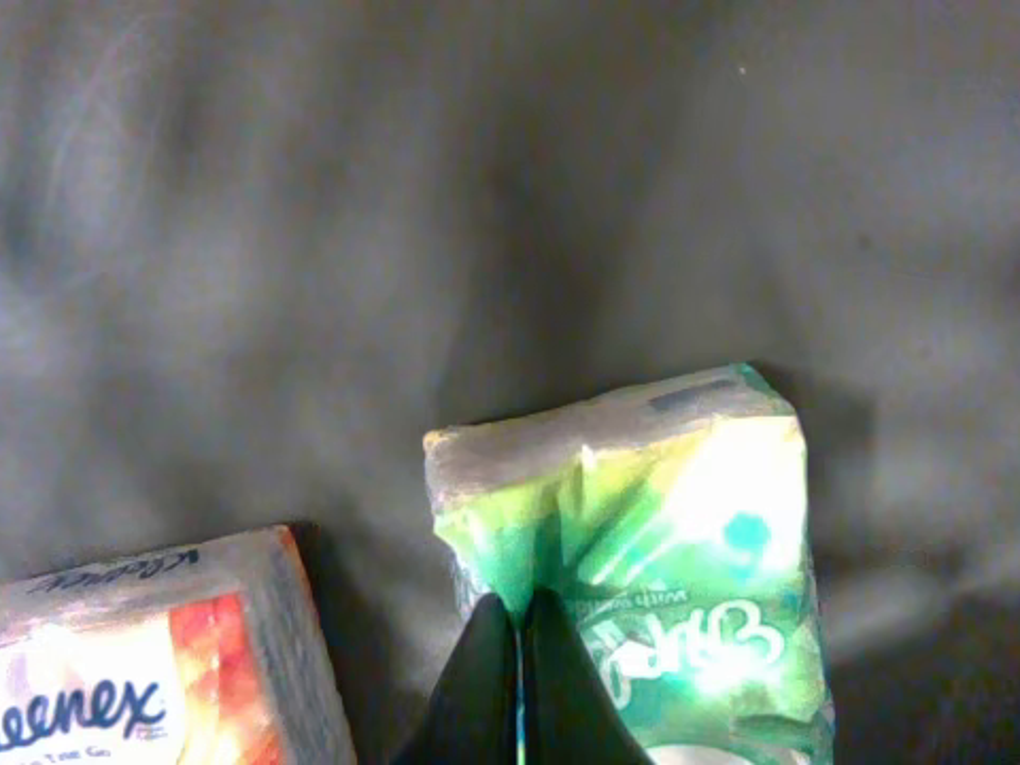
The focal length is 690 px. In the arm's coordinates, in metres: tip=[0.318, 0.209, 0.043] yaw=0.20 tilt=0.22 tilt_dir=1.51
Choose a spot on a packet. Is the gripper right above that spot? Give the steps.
Packet: pixel (621, 500)
Where the gripper would land: (514, 558)
Offset right in the image ≈ 0.013 m
Offset up in the image ≈ 0.019 m
Image right, in the arm's axes = (cos(yaw), sin(yaw)) = (cos(0.20), sin(0.20)) = (0.980, 0.199)
Image up, in the arm's axes = (-sin(yaw), cos(yaw)) = (-0.199, 0.980)
Move = offset right × image right + offset up × image up = 0.013 × (0.980, 0.199) + 0.019 × (-0.199, 0.980) = (0.009, 0.021) m
Target = tip + move = (0.318, 0.209) + (0.009, 0.021) = (0.327, 0.230) m
Length of the move = √(0.009² + 0.021²) = 0.023 m
Lined up (within 0.02 m)? 0.023 ≥ 0.02, so no
